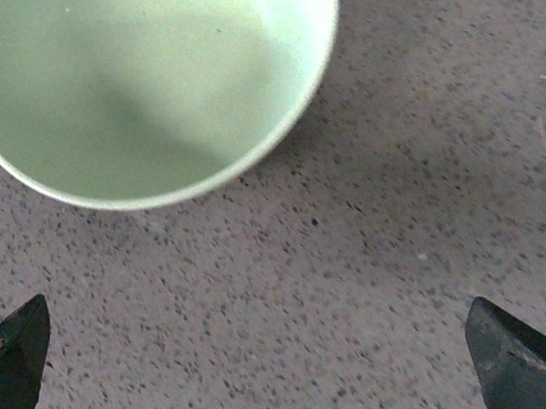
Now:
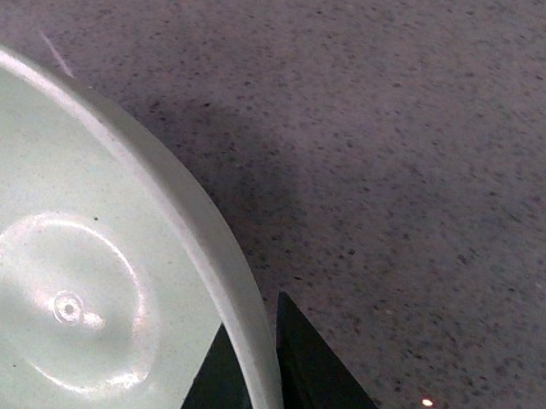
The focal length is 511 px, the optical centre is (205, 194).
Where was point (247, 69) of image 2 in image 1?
out of view
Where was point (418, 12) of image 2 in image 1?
out of view
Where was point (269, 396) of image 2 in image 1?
on the gripper
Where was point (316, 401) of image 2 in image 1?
on the gripper
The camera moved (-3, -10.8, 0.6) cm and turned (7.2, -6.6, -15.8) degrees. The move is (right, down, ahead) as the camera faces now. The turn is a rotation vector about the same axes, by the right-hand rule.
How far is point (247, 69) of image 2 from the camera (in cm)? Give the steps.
Match in image 1: out of view, so can't triangulate
Depth ≈ 29.0 cm
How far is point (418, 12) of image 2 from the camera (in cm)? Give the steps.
Match in image 1: out of view, so can't triangulate
Depth ≈ 27.8 cm
